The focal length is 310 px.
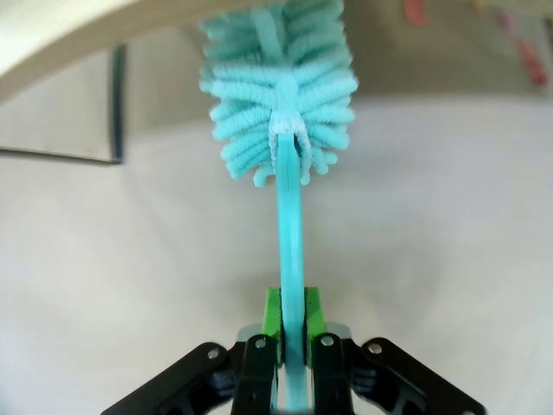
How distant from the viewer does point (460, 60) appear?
190 millimetres

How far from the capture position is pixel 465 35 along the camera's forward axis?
7.34 inches

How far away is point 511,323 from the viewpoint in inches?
7.88

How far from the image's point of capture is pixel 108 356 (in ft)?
0.810

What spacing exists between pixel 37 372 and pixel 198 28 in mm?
417

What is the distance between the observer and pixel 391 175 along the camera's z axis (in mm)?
205

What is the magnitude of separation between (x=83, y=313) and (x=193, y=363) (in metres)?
0.219

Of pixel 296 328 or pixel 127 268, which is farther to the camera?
pixel 127 268

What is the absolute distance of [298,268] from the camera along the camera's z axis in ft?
0.409

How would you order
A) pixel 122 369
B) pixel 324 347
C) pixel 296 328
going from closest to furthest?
pixel 324 347 → pixel 296 328 → pixel 122 369

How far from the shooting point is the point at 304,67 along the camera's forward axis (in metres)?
0.125

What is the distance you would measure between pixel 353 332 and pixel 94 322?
229mm

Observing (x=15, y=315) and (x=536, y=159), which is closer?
(x=536, y=159)

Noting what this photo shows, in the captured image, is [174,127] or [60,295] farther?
[60,295]

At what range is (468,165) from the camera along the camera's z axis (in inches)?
7.73

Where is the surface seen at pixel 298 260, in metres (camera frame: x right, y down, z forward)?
(0.010, 0.019, 0.125)

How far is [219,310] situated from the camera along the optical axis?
0.228m

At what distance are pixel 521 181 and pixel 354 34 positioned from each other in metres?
0.173

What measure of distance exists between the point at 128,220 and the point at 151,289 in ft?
0.190

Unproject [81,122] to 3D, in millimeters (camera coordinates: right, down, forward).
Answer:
(-170, -80, 230)

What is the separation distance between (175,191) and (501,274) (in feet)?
0.862

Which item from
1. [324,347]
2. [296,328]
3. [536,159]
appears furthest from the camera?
[536,159]

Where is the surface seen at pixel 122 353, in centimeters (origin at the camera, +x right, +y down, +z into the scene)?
(-14.0, 12.8, 24.4)
